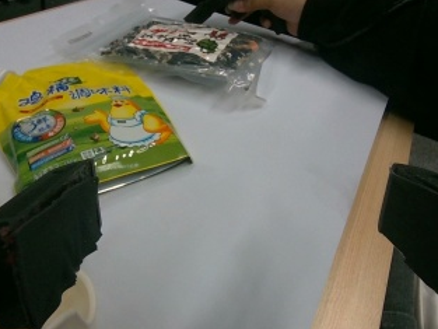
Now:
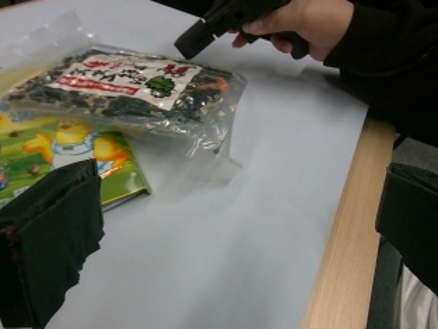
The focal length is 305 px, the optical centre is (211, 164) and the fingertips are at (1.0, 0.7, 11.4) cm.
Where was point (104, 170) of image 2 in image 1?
[153, 140]
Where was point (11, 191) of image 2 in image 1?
[78, 152]
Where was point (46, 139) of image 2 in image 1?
[103, 114]
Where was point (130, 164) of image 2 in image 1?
[174, 137]
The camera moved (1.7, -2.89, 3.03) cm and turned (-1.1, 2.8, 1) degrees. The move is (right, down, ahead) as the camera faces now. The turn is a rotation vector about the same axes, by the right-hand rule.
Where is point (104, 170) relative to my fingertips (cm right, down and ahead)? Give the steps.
In image 1: (153, 140)
Lens distortion: small
Corrected for the turn = (153, 140) rotated by (1.1, -2.8, -1) degrees = (137, 135)
Disparity in y = 135 - 170 = -35 px
Pixels from centre = 135 - 164 = -29 px
Depth = (focal length * move down - pixels from centre * move ahead) / disparity = (305 * (-2.89) - (-29) * 3.03) / (-35) = (-881.45 - (-87.87)) / (-35) = -793.58 / (-35) = 22.7 cm
Right of the camera = (x - centre x) * depth / focal length = (104 - 211) * 22.7 / 305 = -8.0 cm
Down from the camera = (y - centre y) * depth / focal length = (170 - 164) * 22.7 / 305 = 0.4 cm
From the fingertips = (right, down, depth) - fingertips = (-8.0, 0.4, 22.7) - (1.0, 0.7, 11.4) = (-9.0, -0.3, 11.3) cm
Would closing now pinch that exact spot? no
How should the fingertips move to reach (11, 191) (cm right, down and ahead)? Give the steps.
In image 1: (78, 152)
Lens distortion: small
Corrected for the turn = (78, 152) rotated by (1.1, -2.8, -1) degrees = (59, 148)
Disparity in x = 59 - 11 = 48 px
Pixels from centre = 59 - 211 = -152 px
Depth = (focal length * move right - pixels from centre * move ahead) / disparity = (305 * 1.7 - (-152) * 3.03) / 48 = (518.5 - (-460.56)) / 48 = 979.06 / 48 = 20.4 cm
Right of the camera = (x - centre x) * depth / focal length = (11 - 211) * 20.4 / 305 = -13.4 cm
Down from the camera = (y - centre y) * depth / focal length = (191 - 164) * 20.4 / 305 = 1.8 cm
From the fingertips = (right, down, depth) - fingertips = (-13.4, 1.8, 20.4) - (1.0, 0.7, 11.4) = (-14.4, 1.1, 9.0) cm
Would closing now pinch that exact spot? no
